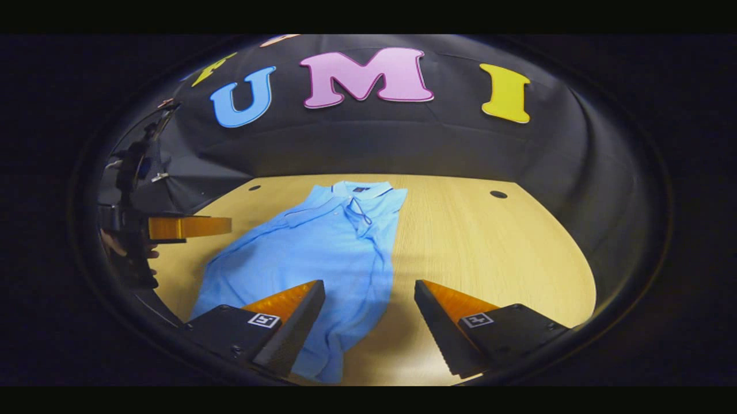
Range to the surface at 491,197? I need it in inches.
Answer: The camera is separated from the surface at 491,197 by 16.8 inches.
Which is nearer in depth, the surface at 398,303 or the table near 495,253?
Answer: Of the surface at 398,303 and the table near 495,253, the lower depth value goes to the surface at 398,303.
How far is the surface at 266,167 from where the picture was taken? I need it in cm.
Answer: Looking through the camera, the surface at 266,167 is about 64.8 centimetres away.
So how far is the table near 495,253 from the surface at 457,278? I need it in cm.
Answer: From the table near 495,253 to the surface at 457,278 it is 10.8 centimetres.
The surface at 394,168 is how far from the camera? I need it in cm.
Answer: The depth of the surface at 394,168 is 59.1 centimetres.
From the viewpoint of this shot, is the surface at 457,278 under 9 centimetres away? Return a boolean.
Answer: false
